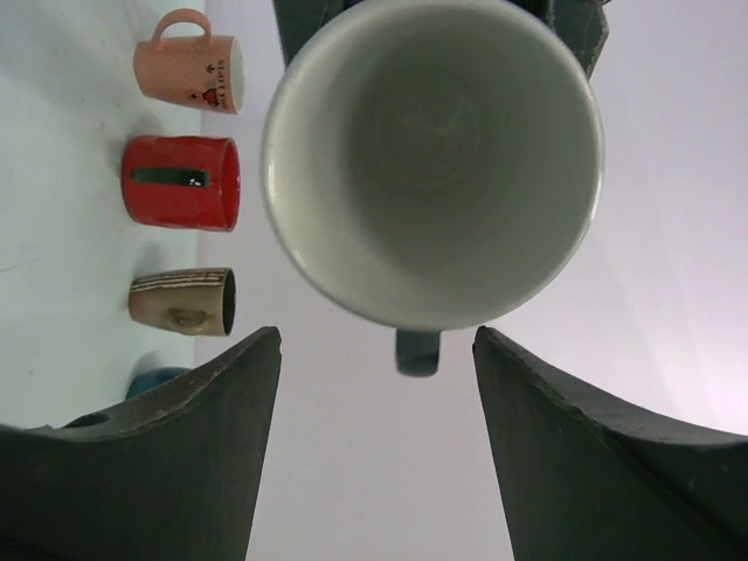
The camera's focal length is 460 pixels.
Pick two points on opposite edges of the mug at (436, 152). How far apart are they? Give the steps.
True size ≈ 6.8 cm
Edge pixels: (309, 281), (554, 35)
Size in pixels = √((554 − 309)² + (281 − 35)²) = 347 px
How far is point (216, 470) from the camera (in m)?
0.09
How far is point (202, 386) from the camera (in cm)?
9.3
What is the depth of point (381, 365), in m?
0.66
